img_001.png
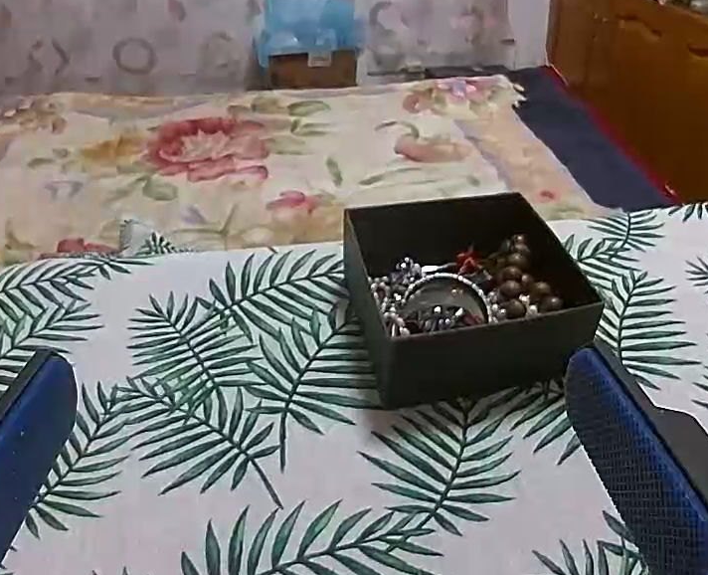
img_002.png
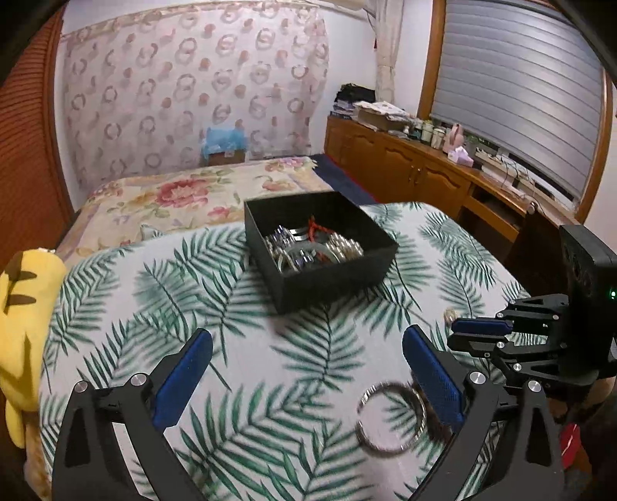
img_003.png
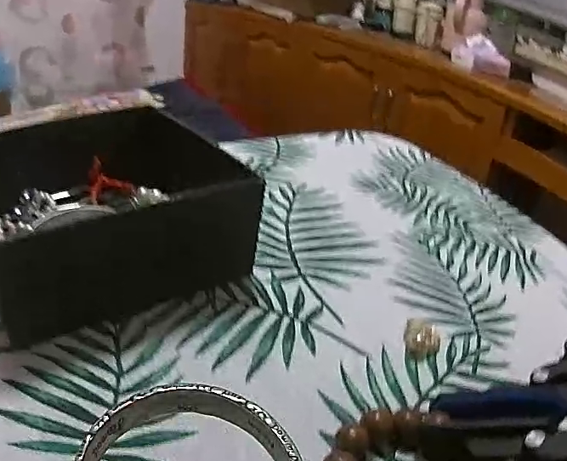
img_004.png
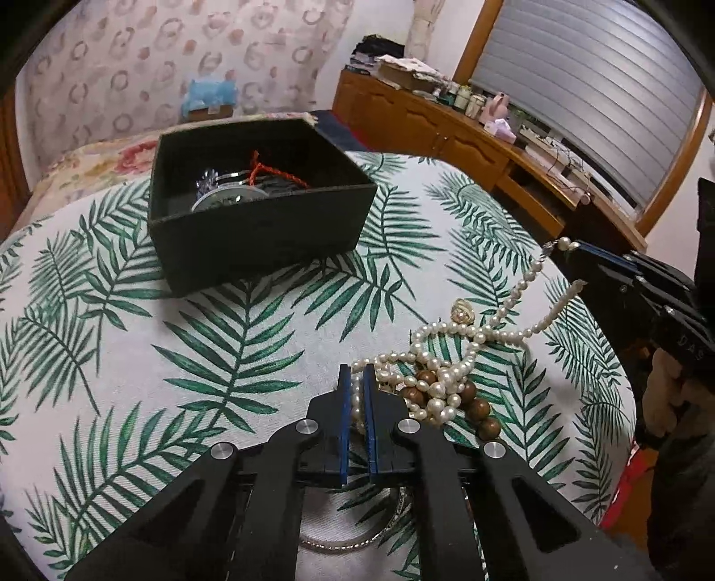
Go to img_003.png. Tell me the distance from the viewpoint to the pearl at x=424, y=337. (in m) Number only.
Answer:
0.249
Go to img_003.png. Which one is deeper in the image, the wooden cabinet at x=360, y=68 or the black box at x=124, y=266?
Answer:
wooden cabinet
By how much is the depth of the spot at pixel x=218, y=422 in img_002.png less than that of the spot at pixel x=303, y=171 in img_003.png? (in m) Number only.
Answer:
0.265
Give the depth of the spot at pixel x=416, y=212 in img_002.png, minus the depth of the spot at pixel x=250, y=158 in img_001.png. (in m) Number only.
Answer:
-0.786
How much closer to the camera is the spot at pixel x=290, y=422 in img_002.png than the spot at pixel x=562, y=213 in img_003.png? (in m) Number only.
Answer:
1.109
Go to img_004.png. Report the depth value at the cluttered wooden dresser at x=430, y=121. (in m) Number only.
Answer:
1.216
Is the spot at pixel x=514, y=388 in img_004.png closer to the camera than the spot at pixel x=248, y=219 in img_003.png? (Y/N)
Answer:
Y
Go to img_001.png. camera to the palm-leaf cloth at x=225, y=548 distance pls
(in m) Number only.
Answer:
0.271
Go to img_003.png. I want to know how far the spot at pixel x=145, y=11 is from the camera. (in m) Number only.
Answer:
2.066
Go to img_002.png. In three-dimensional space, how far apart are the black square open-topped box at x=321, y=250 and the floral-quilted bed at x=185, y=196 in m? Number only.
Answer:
0.924
